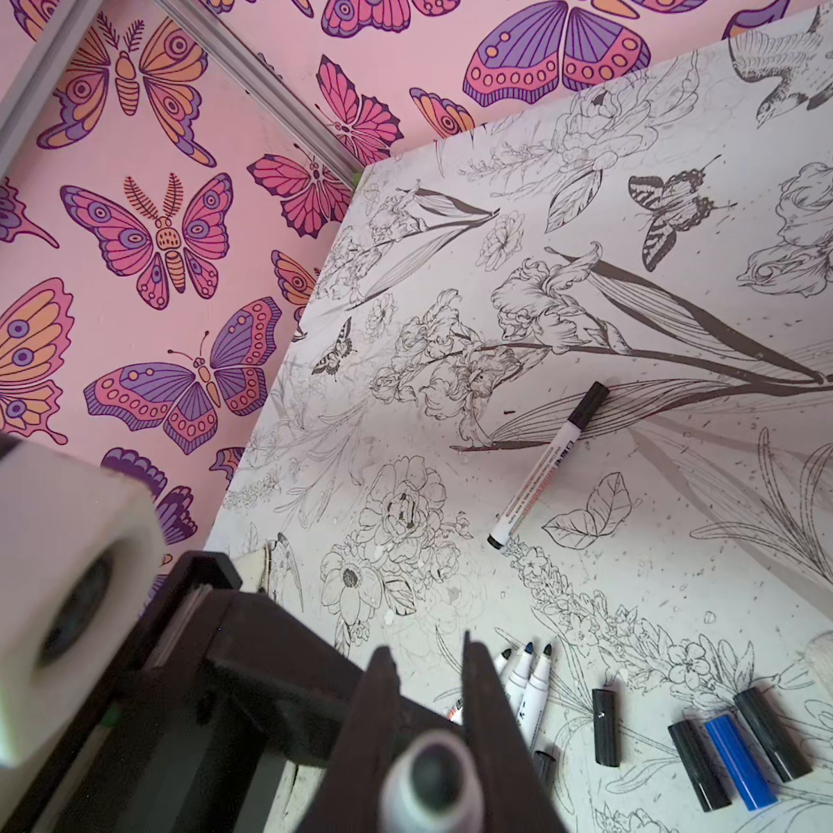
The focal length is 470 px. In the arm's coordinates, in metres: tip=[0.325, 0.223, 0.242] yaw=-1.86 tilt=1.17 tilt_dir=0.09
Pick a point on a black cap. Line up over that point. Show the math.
Black cap: pixel (598, 391)
Where the gripper would land: (719, 707)
Gap right in the picture: about -0.022 m
Gap up in the picture: about 0.182 m
Picture right, in the arm's axes = (cos(yaw), sin(yaw)) = (cos(-1.86), sin(-1.86)) = (-0.285, -0.958)
Picture up, in the arm's axes = (-sin(yaw), cos(yaw)) = (0.958, -0.285)
Move = gap right * picture right + gap up * picture up = -0.022 * (-0.285, -0.958) + 0.182 * (0.958, -0.285) = (0.181, -0.031) m
Target = tip + move = (0.325, 0.223) + (0.181, -0.031) = (0.506, 0.192) m
Length of the move = sqrt(0.181^2 + (-0.031)^2) = 0.184 m
Already lined up (within 0.02 m)? 0.184 >= 0.02, so no
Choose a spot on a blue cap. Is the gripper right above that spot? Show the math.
Blue cap: pixel (755, 793)
Where the gripper would land: (719, 707)
Gap right in the picture: about 0.007 m
Gap up in the picture: about -0.032 m
Picture right, in the arm's axes = (cos(yaw), sin(yaw)) = (cos(-1.86), sin(-1.86)) = (-0.285, -0.958)
Picture up, in the arm's axes = (-sin(yaw), cos(yaw)) = (0.958, -0.285)
Move = gap right * picture right + gap up * picture up = 0.007 * (-0.285, -0.958) + (-0.032) * (0.958, -0.285) = (-0.033, 0.002) m
Target = tip + move = (0.325, 0.223) + (-0.033, 0.002) = (0.292, 0.225) m
Length of the move = sqrt((-0.033)^2 + 0.002^2) = 0.033 m
Lined up (within 0.02 m)? 0.033 >= 0.02, so no
